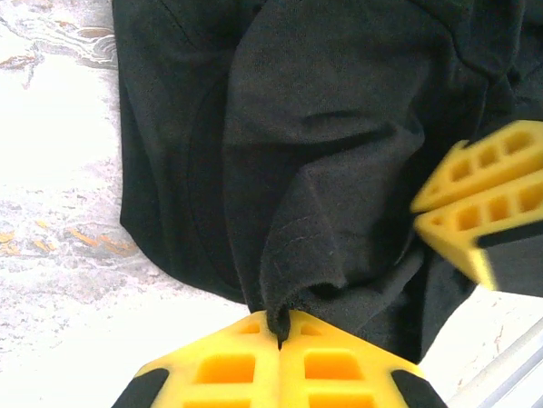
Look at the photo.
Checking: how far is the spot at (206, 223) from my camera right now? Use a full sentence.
The camera's distance to the spot at (206, 223) comes out to 16.8 cm.
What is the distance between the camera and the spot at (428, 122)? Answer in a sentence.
In camera coordinates, the spot at (428, 122) has a depth of 18.7 cm.
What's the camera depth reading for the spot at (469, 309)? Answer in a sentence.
The camera sees the spot at (469, 309) at a depth of 24.8 cm.
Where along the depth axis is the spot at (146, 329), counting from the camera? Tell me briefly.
The camera depth at the spot at (146, 329) is 16.7 cm.
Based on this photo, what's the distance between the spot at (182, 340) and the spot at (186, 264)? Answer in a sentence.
In the real scene, the spot at (182, 340) and the spot at (186, 264) are separated by 3.7 cm, point to point.
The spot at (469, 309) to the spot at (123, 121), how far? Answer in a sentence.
The spot at (469, 309) and the spot at (123, 121) are 25.1 cm apart.
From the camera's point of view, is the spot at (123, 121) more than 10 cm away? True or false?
true
